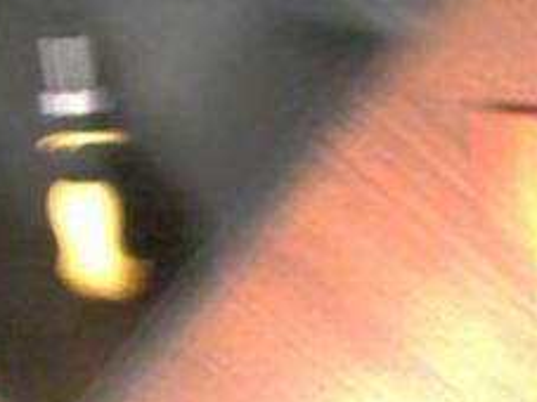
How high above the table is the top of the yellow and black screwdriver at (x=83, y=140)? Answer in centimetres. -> The top of the yellow and black screwdriver at (x=83, y=140) is 4.2 centimetres above the table.
